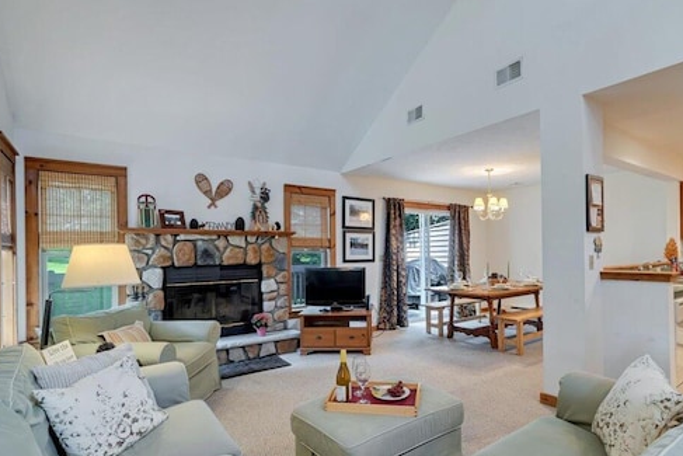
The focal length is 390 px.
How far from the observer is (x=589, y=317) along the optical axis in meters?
2.88

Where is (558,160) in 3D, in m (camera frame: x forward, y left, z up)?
(3.05, -1.77, 0.54)

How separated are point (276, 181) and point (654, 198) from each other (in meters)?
5.12

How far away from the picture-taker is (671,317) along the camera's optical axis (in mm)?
2683

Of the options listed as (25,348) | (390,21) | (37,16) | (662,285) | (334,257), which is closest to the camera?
(25,348)

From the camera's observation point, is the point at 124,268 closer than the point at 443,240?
Yes

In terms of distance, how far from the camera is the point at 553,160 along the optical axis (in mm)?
3089

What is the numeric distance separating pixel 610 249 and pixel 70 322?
654 cm

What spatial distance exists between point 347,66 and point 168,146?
2257 millimetres

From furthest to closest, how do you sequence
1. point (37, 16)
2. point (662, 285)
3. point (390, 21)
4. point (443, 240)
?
point (443, 240)
point (390, 21)
point (37, 16)
point (662, 285)

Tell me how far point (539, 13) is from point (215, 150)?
3782 millimetres

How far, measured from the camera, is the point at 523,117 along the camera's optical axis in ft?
11.2

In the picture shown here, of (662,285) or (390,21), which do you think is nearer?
(662,285)

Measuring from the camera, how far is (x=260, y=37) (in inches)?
155

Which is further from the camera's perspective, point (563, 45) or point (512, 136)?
point (512, 136)

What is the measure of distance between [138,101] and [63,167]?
104 centimetres

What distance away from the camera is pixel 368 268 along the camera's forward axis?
6.30 metres

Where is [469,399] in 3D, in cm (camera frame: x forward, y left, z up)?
(321, -111, -148)

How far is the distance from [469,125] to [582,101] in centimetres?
114

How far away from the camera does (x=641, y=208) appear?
510 cm

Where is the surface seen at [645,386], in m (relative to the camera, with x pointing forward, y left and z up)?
(1.39, -1.19, -0.62)

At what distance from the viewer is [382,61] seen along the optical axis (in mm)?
4513

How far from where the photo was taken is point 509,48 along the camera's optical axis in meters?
3.50
